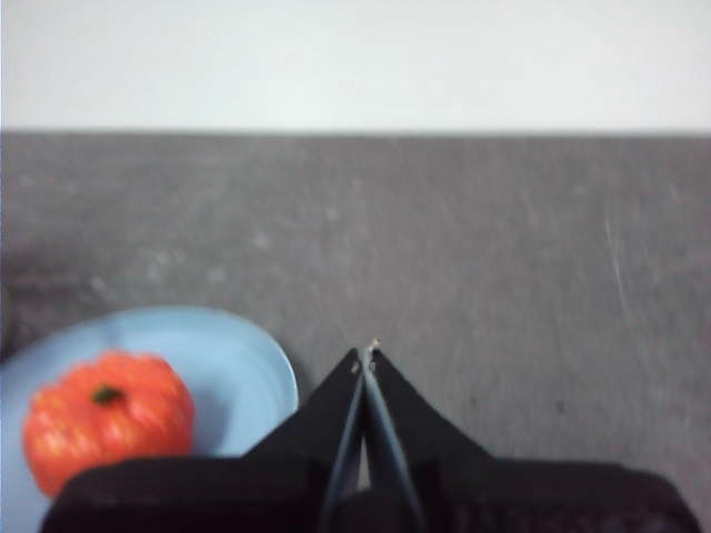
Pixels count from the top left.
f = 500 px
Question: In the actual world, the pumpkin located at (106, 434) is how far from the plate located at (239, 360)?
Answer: About 11.2 centimetres.

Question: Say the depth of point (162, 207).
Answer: About 55.2 centimetres.

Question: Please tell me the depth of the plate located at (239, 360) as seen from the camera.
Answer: About 34.2 centimetres.

